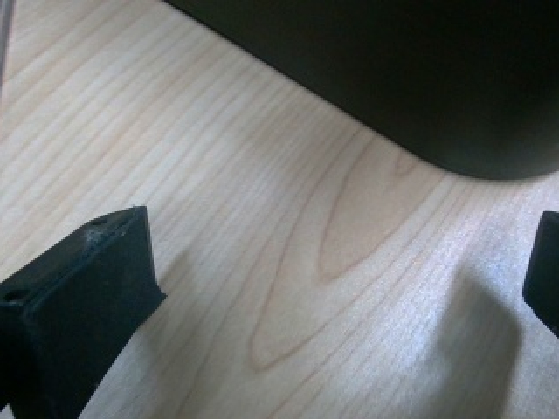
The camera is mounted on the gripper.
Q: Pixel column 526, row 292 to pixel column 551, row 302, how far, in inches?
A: 0.4 inches
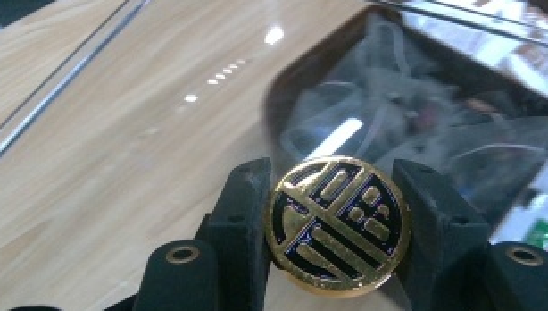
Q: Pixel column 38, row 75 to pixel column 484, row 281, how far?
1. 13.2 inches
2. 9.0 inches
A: 1
